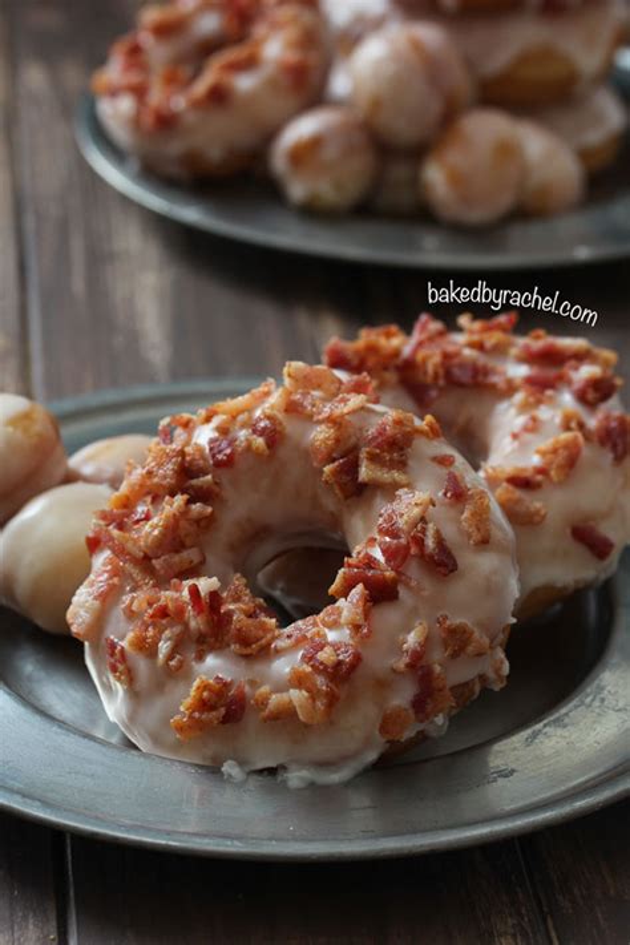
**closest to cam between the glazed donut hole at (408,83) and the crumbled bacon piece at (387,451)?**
The crumbled bacon piece

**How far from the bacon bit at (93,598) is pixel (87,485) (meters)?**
0.059 meters

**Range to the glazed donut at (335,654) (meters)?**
0.450 meters

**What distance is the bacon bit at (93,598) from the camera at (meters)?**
0.469 meters

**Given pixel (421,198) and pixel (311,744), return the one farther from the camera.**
Pixel (421,198)

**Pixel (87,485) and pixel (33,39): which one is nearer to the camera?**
Pixel (87,485)

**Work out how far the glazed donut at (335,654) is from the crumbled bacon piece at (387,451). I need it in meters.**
0.046 meters

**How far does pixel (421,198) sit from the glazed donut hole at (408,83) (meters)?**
0.041 meters

